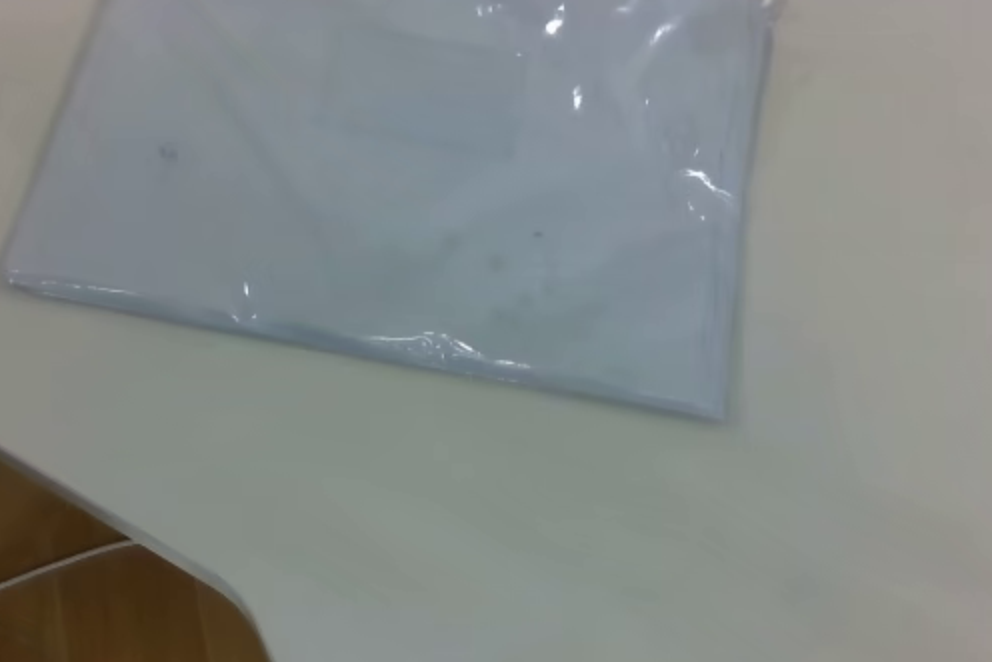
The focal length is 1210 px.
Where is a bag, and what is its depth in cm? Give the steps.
Location: (417, 169)
Edges: (66, 89), (744, 192)
Apparent span = √((744 - 66)² + (192 - 89)²) = 686 px
Physical span ≈ 31.3 cm
Depth = focal length × physical span / apparent span = 1210 × 31.3 / 686 = 55.2 cm
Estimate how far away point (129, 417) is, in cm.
49.7
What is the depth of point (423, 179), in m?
0.55
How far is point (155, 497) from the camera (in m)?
0.48
